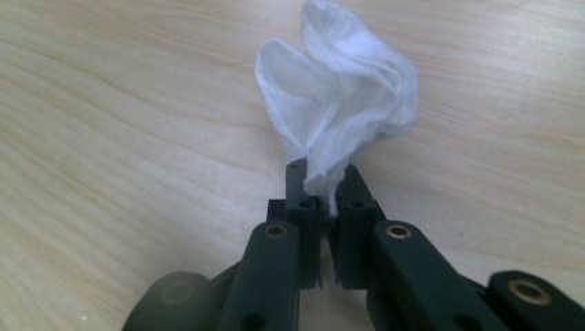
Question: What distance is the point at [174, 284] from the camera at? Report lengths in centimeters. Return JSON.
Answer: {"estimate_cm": 5.8}

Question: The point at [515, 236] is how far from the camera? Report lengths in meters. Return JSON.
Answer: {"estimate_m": 0.104}

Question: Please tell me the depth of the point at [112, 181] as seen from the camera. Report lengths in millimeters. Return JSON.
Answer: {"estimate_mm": 134}

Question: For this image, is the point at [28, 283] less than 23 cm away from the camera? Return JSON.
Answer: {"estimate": true}

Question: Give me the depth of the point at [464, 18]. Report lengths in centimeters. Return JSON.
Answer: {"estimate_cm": 15.4}

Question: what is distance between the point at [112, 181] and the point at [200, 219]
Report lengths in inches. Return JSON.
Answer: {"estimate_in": 1.9}

